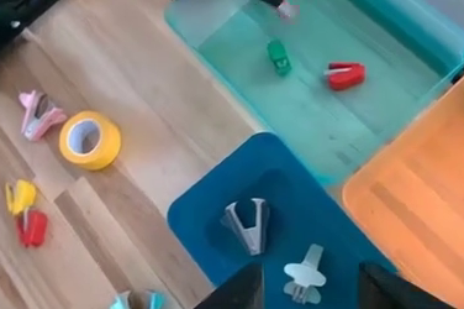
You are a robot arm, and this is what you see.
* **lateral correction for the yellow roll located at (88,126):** left
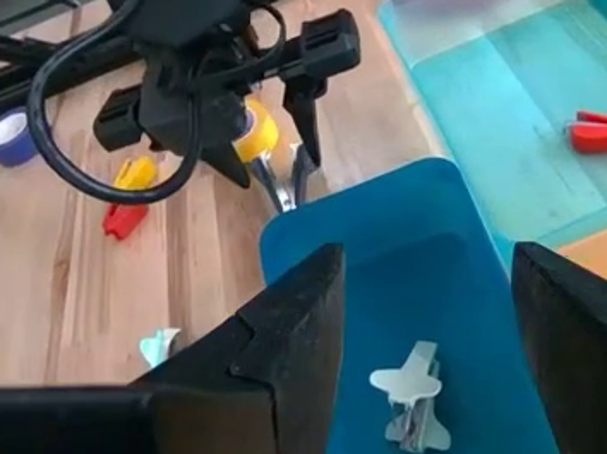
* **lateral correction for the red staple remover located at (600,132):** right
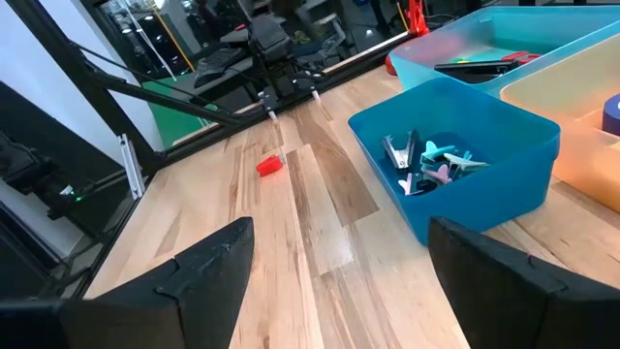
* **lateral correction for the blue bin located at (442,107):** right
